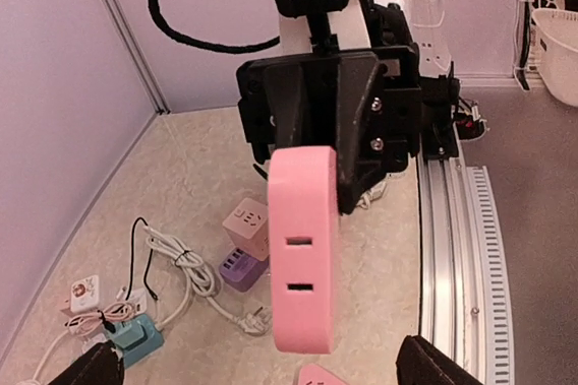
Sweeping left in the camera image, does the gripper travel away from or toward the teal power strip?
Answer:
toward
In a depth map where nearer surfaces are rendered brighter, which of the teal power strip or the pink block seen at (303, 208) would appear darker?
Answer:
the teal power strip
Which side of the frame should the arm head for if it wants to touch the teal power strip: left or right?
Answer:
left
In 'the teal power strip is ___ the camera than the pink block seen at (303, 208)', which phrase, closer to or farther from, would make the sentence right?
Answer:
farther from
